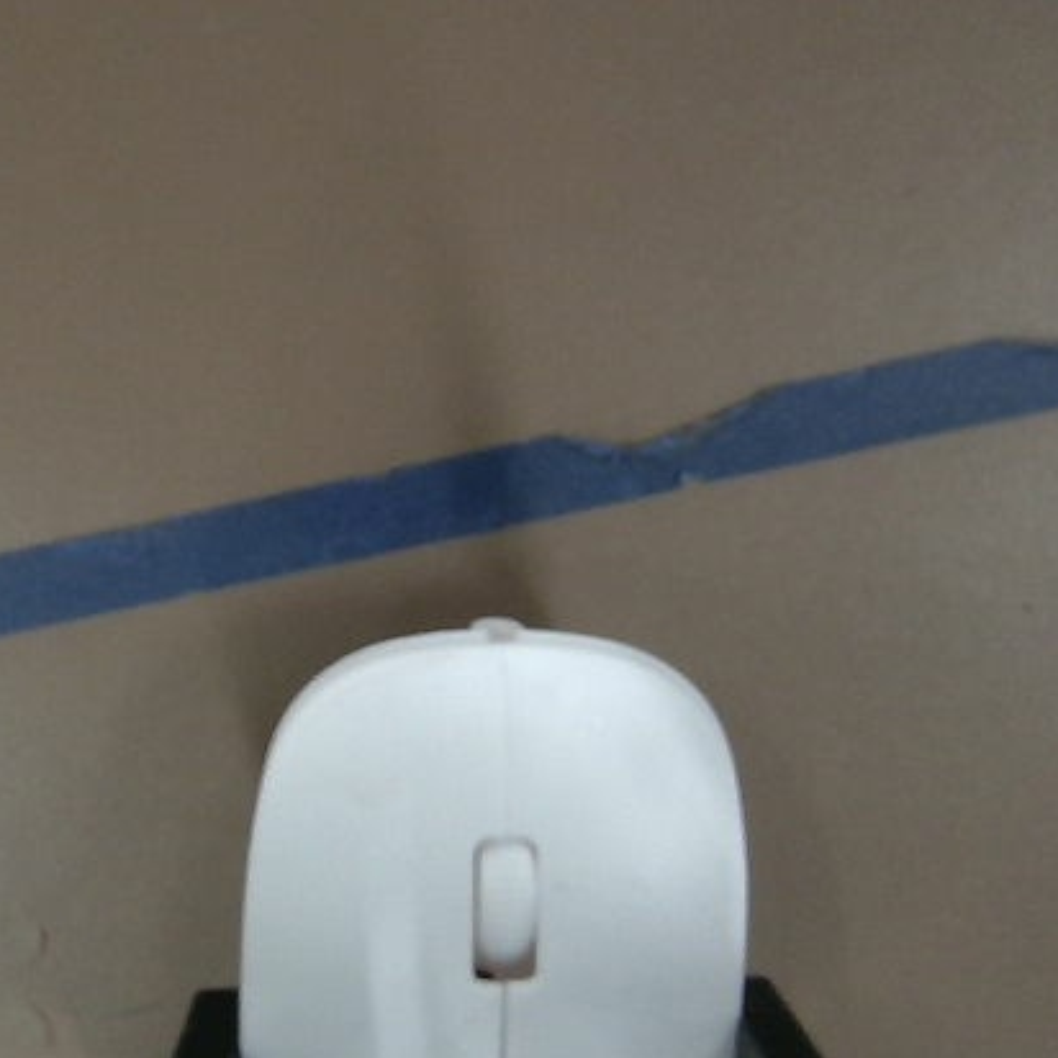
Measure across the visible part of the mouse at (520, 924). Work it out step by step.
Actual span ≈ 6.0 cm
Opposite edges: (245, 924), (745, 924)
Span in pixels = 745 - 245 = 500 px
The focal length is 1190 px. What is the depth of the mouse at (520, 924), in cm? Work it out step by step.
Distance from the camera = focal length × actual span / span in pixels = 1190 × 6.0 / 500 = 14.3 cm
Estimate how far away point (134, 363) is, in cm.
13.6
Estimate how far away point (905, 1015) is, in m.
0.170
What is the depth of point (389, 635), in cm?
14.8
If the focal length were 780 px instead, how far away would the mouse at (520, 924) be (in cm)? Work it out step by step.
Distance from the camera = focal length × actual span / span in pixels = 780 × 6.0 / 500 = 9.4 cm
